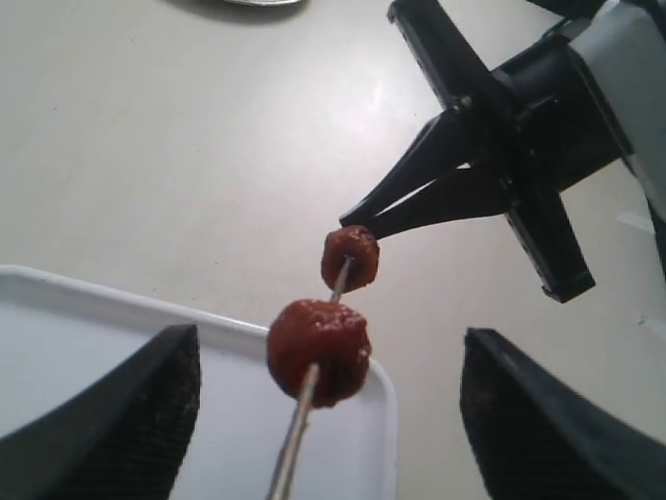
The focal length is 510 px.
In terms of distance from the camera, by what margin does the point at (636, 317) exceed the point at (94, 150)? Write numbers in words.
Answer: sixty-two millimetres
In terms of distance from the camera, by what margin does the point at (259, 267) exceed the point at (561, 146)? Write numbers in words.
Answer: one hundred forty millimetres
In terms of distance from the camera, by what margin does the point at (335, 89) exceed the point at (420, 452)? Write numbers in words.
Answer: one hundred eighty-two millimetres
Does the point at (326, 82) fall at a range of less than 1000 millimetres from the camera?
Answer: yes
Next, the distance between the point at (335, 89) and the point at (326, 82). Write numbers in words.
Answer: eleven millimetres
